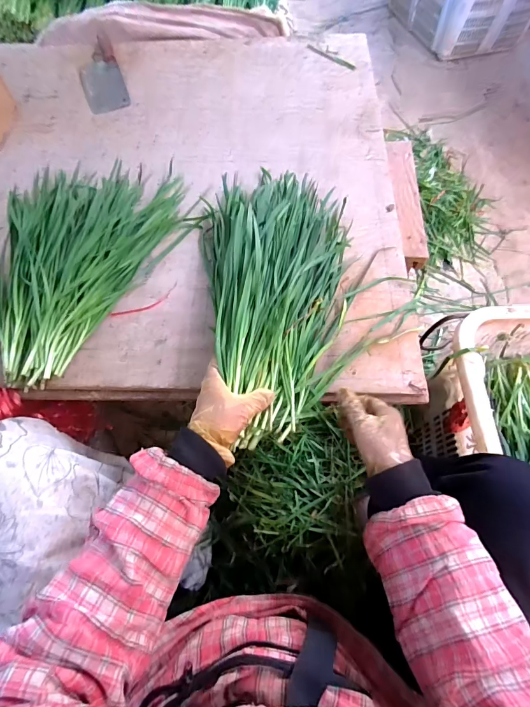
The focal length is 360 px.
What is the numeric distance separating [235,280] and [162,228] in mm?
211

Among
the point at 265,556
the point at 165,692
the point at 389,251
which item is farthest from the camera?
the point at 265,556

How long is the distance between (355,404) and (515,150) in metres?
1.41

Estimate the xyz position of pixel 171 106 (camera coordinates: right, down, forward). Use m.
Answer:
(-0.196, -0.521, 0.760)

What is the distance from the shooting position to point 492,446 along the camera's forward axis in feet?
1.61

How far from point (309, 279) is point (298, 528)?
436 mm

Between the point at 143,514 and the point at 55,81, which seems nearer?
the point at 143,514

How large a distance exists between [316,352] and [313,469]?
28.9 centimetres

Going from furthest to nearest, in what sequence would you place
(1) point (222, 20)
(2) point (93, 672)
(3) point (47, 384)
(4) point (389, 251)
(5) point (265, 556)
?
(1) point (222, 20) > (5) point (265, 556) > (4) point (389, 251) > (3) point (47, 384) > (2) point (93, 672)

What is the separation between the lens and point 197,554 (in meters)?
0.69

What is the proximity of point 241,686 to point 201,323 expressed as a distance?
410 mm

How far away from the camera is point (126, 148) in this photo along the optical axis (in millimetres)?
710

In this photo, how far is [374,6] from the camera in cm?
163.0

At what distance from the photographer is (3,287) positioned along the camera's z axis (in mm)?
551

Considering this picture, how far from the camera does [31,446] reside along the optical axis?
1.378ft

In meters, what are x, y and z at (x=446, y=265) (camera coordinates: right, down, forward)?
(0.528, -0.254, 1.048)

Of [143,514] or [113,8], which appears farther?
[113,8]

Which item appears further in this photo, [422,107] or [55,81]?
[422,107]

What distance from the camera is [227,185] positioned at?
2.164ft

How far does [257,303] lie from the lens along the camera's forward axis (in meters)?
0.48

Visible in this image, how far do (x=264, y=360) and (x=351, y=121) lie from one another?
0.57 meters

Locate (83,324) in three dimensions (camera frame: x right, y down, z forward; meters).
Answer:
(-0.259, -0.041, 0.515)

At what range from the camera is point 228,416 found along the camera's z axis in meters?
0.38
